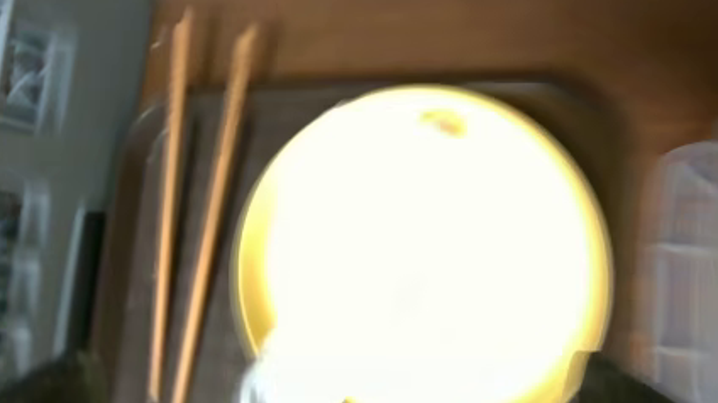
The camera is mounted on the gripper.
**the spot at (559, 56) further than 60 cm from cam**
No

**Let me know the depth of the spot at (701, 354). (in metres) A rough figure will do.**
Close to 0.24 m.

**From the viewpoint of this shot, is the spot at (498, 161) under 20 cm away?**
No

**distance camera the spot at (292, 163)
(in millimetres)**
Roughly 307 mm from the viewpoint.

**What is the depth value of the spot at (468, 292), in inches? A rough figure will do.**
It's 11 in away.

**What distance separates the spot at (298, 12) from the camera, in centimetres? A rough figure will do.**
The depth is 34 cm.

